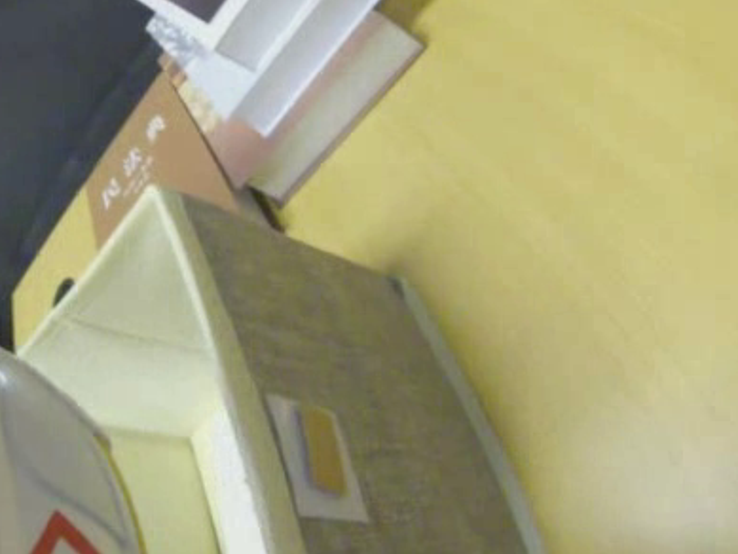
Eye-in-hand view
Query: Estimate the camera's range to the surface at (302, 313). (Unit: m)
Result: 0.239 m
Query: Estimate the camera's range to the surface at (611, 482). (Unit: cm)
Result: 25.1 cm
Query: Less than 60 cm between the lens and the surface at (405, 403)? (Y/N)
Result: Y
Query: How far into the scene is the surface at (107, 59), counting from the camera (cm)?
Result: 80.7 cm
